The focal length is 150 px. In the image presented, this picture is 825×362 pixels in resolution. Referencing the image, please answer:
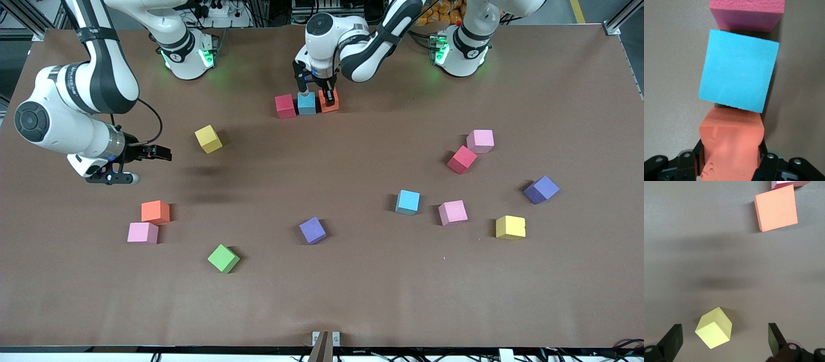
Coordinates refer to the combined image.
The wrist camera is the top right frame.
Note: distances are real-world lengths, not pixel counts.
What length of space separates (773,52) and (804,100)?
9.8cm

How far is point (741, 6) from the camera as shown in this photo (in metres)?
0.12

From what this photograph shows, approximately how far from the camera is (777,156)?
0.377ft

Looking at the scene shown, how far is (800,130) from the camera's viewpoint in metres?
0.19

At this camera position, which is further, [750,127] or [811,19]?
[811,19]

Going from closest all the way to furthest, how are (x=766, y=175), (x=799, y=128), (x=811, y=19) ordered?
(x=766, y=175), (x=811, y=19), (x=799, y=128)

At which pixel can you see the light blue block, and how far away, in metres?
(738, 76), 0.125 metres

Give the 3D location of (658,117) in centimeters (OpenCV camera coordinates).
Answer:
(-9.9, 3.5, 19.6)

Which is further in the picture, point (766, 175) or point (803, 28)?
point (803, 28)

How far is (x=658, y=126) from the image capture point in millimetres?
198

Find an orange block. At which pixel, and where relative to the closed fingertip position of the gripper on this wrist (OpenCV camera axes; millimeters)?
(731, 144), offset (0, -16, -34)

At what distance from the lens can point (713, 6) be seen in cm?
11.6

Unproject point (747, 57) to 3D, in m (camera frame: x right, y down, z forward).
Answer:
(0.011, -0.027, 0.122)

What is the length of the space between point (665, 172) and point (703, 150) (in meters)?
0.04

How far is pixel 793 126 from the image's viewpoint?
0.628 ft

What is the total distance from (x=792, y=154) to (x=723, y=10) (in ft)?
0.64

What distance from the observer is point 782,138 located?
195 millimetres

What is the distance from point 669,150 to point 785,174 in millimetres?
164

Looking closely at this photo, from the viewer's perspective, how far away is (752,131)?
0.418 feet
